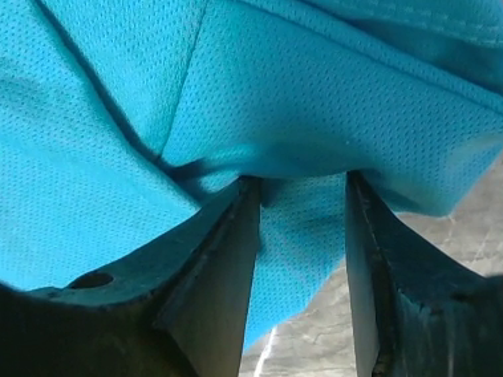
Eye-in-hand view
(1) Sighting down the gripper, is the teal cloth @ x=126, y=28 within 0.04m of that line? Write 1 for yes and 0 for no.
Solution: 0
